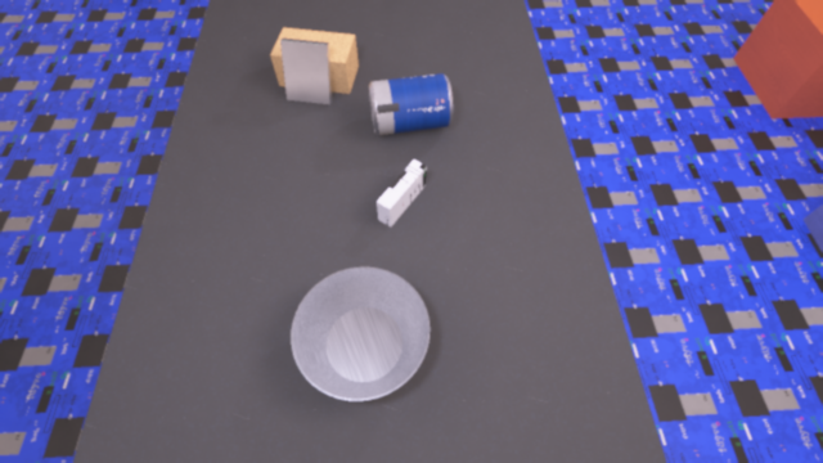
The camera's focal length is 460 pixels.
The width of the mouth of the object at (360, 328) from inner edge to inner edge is 13.8 centimeters.
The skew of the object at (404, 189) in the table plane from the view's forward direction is 34 deg.
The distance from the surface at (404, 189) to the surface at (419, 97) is 14.0 centimeters.
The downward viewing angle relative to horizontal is 58 deg.
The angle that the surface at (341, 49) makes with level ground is 1 deg.
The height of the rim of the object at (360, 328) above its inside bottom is 4.7 centimeters.
